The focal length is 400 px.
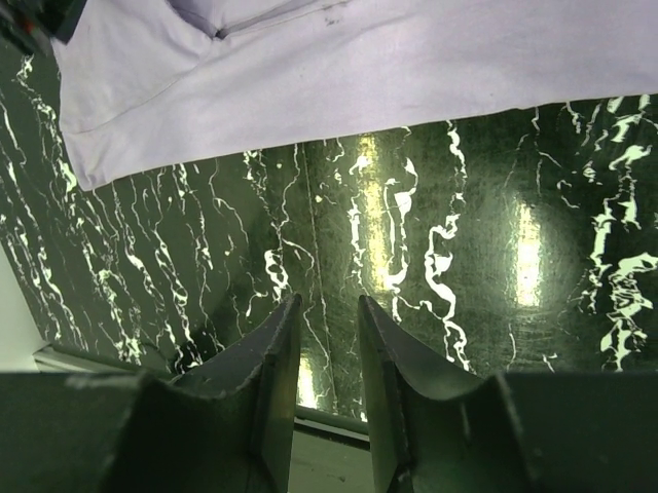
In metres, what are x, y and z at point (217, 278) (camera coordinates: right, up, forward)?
(-0.134, -0.033, 0.468)

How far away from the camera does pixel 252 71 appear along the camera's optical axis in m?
0.343

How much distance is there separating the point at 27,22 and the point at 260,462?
0.325m

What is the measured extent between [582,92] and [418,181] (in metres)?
0.124

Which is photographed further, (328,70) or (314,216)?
(314,216)

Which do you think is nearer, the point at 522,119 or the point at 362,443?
the point at 522,119

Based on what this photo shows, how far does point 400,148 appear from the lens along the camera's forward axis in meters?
0.323

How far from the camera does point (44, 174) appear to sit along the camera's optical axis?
53.5cm

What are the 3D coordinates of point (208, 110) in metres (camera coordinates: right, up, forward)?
(-0.117, 0.131, 0.375)

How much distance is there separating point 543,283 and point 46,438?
340 millimetres

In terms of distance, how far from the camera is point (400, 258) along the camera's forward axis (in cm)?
35.9

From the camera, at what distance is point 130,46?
39.2 centimetres

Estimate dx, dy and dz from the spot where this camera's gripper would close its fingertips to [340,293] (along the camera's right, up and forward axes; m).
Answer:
(0.009, -0.023, 0.251)

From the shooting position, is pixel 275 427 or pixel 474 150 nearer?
pixel 275 427

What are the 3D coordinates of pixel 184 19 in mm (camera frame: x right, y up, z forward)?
(-132, 206, 354)

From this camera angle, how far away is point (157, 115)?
0.404 m

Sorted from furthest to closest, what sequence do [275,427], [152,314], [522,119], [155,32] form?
[152,314] > [155,32] > [522,119] > [275,427]

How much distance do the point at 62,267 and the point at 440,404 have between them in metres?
0.699

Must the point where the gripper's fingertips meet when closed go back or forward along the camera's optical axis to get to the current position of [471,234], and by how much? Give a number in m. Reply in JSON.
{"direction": "forward", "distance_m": 0.175}

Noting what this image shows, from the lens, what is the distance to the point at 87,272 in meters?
0.577

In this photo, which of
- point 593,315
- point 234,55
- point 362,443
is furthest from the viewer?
point 362,443

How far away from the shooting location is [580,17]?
0.803 ft

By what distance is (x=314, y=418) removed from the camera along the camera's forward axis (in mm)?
487

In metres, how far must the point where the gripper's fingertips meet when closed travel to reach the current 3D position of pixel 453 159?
0.206

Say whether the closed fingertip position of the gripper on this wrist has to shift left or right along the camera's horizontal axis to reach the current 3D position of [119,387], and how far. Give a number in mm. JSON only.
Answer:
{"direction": "left", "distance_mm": 16}

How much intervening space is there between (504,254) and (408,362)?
10.35 inches

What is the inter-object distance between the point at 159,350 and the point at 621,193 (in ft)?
1.857
